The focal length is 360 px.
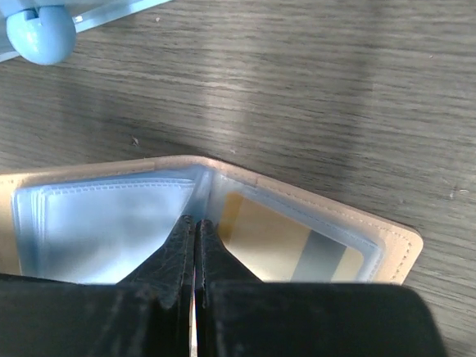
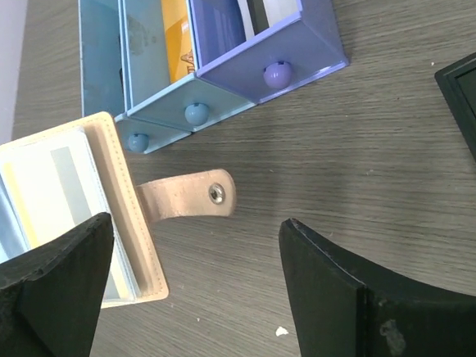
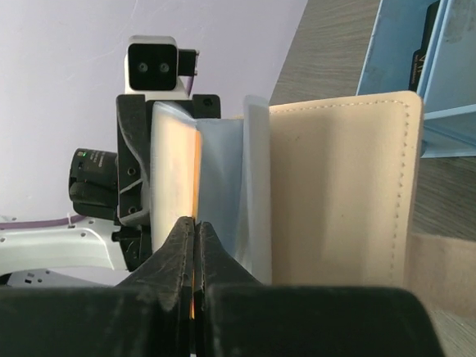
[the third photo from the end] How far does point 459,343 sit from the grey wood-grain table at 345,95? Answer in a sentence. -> The estimated distance from point 459,343 to the grey wood-grain table at 345,95 is 9.6cm.
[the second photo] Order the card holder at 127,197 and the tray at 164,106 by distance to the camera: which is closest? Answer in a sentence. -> Of the card holder at 127,197 and the tray at 164,106, the shallower in depth is the card holder.
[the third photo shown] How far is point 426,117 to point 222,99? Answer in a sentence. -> Taking depth into account, point 426,117 and point 222,99 are 55.5cm apart.
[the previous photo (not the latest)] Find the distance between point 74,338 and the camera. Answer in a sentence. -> The distance from the camera to point 74,338 is 10.1cm.
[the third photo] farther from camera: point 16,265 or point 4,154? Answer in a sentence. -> Of the pair point 16,265 and point 4,154, the one farther out is point 4,154.
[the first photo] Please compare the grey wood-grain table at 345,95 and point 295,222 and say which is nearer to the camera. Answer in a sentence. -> Checking the grey wood-grain table at 345,95 against point 295,222, the one with less depth is the grey wood-grain table at 345,95.
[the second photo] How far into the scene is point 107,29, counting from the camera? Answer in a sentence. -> Seen from the camera, point 107,29 lies at a depth of 36.7cm.
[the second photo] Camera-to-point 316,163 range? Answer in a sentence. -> Along the camera's viewing axis, point 316,163 is 25.8cm out.
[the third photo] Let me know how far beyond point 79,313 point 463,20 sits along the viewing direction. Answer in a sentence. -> Behind point 79,313, at a greater camera distance, sits point 463,20, by 21.8cm.
